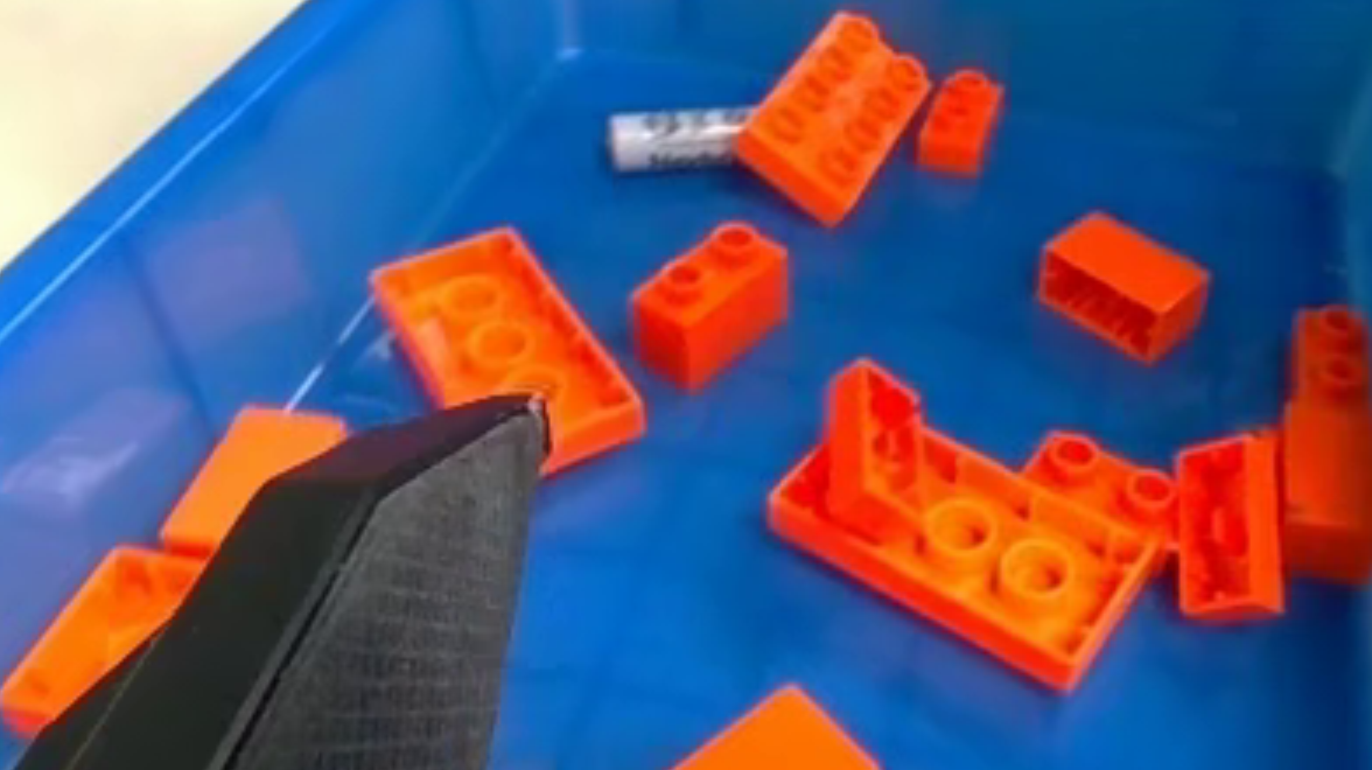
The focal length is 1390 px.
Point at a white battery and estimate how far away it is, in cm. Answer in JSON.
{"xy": [649, 141], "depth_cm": 31.5}
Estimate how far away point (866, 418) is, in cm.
23.6
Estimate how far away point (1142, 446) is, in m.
0.268
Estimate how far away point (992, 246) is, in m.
0.313
